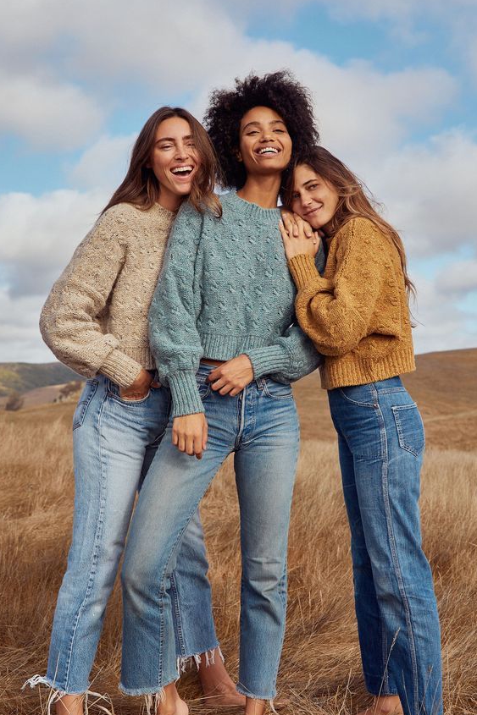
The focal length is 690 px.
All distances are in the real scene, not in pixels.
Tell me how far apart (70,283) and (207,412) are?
2.66 feet

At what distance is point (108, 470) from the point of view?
2.88 m

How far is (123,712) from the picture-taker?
3.28 meters

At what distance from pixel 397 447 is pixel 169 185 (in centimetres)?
151

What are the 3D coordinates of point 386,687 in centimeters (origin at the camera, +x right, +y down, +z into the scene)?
(66, 147, 314)

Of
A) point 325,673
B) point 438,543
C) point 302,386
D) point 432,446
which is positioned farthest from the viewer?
point 302,386

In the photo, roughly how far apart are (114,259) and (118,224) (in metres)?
0.15

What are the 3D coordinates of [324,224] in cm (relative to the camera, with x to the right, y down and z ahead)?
(40, -62, 320)

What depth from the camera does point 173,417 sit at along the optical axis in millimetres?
2799

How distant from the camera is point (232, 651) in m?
3.96

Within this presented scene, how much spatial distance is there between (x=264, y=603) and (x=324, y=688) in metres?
0.91

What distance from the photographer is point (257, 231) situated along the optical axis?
10.1 ft

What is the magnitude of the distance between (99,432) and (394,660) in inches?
63.2

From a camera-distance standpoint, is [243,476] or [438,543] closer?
[243,476]

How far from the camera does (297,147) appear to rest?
340 centimetres

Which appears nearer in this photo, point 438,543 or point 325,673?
point 325,673

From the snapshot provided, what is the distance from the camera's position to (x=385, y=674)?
3.08 m

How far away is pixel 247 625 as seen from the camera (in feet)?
9.82

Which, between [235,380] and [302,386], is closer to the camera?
[235,380]

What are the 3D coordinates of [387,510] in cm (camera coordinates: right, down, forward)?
(63, 65, 296)

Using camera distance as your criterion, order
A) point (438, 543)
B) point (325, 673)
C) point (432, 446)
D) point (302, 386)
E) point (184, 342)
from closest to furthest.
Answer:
point (184, 342) → point (325, 673) → point (438, 543) → point (432, 446) → point (302, 386)

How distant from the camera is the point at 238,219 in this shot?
3063 mm

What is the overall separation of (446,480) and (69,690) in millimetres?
6764
